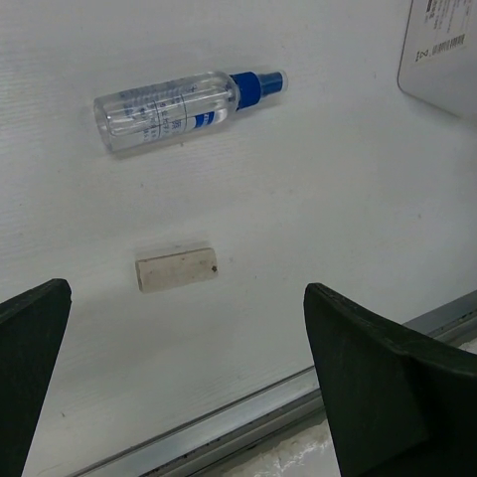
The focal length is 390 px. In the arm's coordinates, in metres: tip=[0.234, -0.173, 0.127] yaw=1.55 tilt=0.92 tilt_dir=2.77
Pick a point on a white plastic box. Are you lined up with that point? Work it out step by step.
White plastic box: pixel (462, 49)
Where the gripper would land, going straight down: (121, 264)
Offset right in the picture ≈ 0.232 m
Offset up in the picture ≈ 0.153 m
Picture right, in the arm's axes = (cos(yaw), sin(yaw)) = (cos(1.55), sin(1.55)) = (0.021, 1.000)
Picture up, in the arm's axes = (-sin(yaw), cos(yaw)) = (-1.000, 0.021)
Move = offset right × picture right + offset up × picture up = 0.232 × (0.021, 1.000) + 0.153 × (-1.000, 0.021) = (-0.148, 0.235) m
New position = tip + move = (0.234, -0.173) + (-0.148, 0.235) = (0.086, 0.062) m
Distance to move = √((-0.148)² + 0.235²) = 0.278 m
Lined up (within 0.02 m)? 0.278 ≥ 0.02, so no
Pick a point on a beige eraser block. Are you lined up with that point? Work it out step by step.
Beige eraser block: pixel (166, 272)
Where the gripper would land, going straight down: (121, 264)
Offset right in the picture ≈ 0.027 m
Offset up in the picture ≈ -0.005 m
Picture right, in the arm's axes = (cos(yaw), sin(yaw)) = (cos(1.55), sin(1.55)) = (0.021, 1.000)
Picture up, in the arm's axes = (-sin(yaw), cos(yaw)) = (-1.000, 0.021)
Move = offset right × picture right + offset up × picture up = 0.027 × (0.021, 1.000) + (-0.005) × (-1.000, 0.021) = (0.006, 0.027) m
New position = tip + move = (0.234, -0.173) + (0.006, 0.027) = (0.240, -0.146) m
Distance to move = √(0.006² + 0.027²) = 0.028 m
Lined up (within 0.02 m)? 0.028 ≥ 0.02, so no
